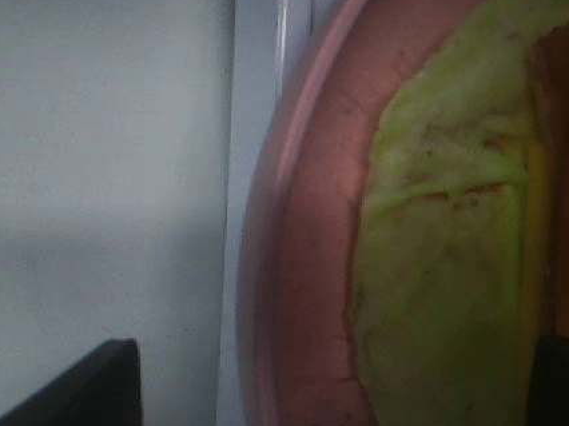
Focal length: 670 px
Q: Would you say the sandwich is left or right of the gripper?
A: Right
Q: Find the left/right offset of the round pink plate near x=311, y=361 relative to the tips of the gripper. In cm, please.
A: Left 0.5 centimetres
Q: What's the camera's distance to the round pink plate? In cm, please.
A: 15.3 centimetres
